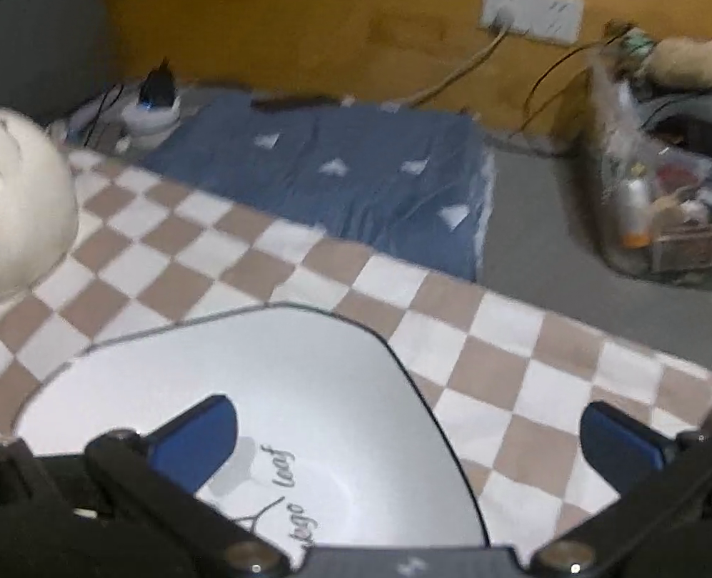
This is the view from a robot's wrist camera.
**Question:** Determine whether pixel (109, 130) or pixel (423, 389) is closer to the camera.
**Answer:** Pixel (423, 389).

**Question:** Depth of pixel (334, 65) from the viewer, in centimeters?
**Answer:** 91.0 centimetres.

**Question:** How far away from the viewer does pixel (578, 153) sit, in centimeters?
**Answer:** 87.0 centimetres.

